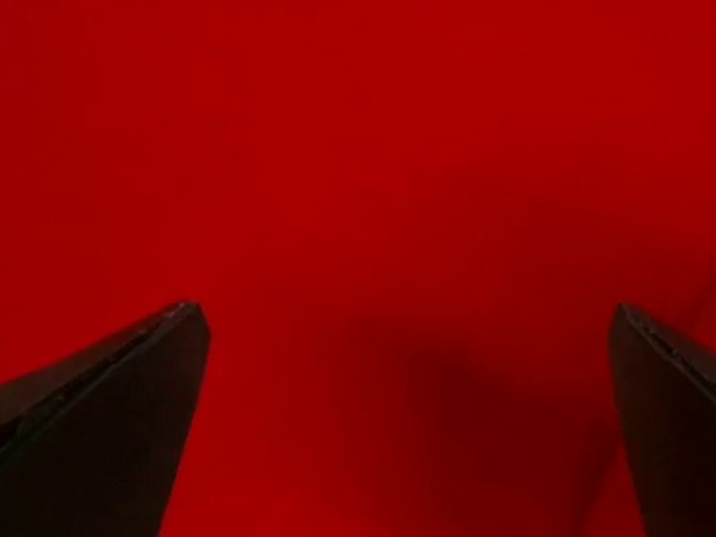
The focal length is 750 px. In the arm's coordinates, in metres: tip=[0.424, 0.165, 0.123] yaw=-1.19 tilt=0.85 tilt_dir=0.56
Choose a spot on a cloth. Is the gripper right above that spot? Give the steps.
Cloth: at (405, 129)
Where the gripper would land: (482, 271)
Offset right in the image ~ -0.025 m
Offset up in the image ~ 0.047 m
Image right, in the arm's axes = (cos(yaw), sin(yaw)) = (cos(-1.19), sin(-1.19)) = (0.372, -0.928)
Image up, in the arm's axes = (-sin(yaw), cos(yaw)) = (0.928, 0.372)
Move = offset right * image right + offset up * image up = -0.025 * (0.372, -0.928) + 0.047 * (0.928, 0.372) = (0.034, 0.041) m
Target = tip + move = (0.424, 0.165) + (0.034, 0.041) = (0.458, 0.206) m
Length of the move = sqrt(0.034**2 + 0.041**2) = 0.053 m
Lined up (within 0.02 m)? 0.053 >= 0.02, so no
